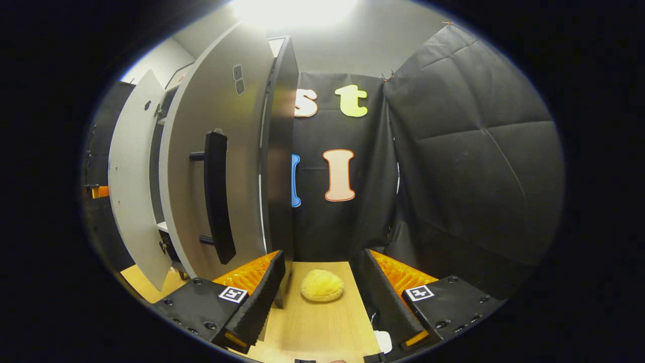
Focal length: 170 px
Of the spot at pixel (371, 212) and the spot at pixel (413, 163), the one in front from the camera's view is the spot at pixel (413, 163).
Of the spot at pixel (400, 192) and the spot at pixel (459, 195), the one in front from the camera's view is the spot at pixel (459, 195).
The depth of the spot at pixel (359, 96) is 83.7 centimetres.
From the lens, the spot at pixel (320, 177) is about 85.4 centimetres away.
